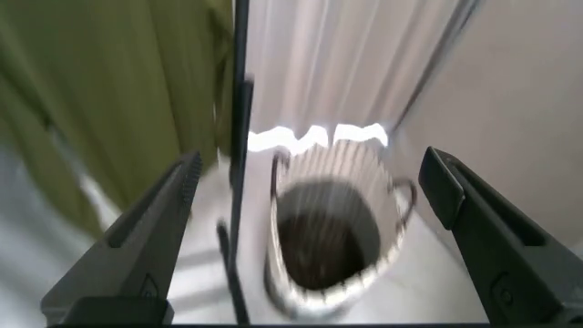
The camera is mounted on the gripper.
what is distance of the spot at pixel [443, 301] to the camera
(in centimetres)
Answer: 107.6
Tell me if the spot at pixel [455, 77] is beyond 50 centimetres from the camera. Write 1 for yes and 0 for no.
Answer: 1
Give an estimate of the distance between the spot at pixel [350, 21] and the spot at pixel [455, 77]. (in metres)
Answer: 0.486
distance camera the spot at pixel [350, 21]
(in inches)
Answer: 46.6
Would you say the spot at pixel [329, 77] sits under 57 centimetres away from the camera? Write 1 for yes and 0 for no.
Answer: 0
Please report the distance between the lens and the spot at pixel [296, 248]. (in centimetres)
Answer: 109.9
